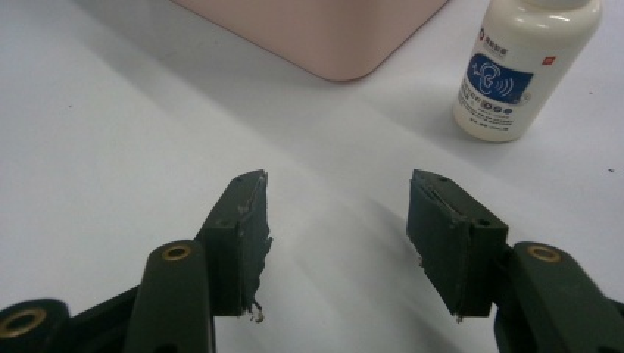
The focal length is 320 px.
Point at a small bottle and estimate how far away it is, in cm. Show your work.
Location: (526, 66)
Edge pixels: (475, 47), (562, 77)
Apparent size = √((562 − 475)² + (77 − 47)²) = 92 px
Actual size ≈ 2.9 cm
Depth = focal length × actual size / apparent size = 320 × 2.9 / 92 = 10.1 cm
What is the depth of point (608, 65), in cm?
14.5
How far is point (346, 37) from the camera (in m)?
0.14
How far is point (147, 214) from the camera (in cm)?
13.5
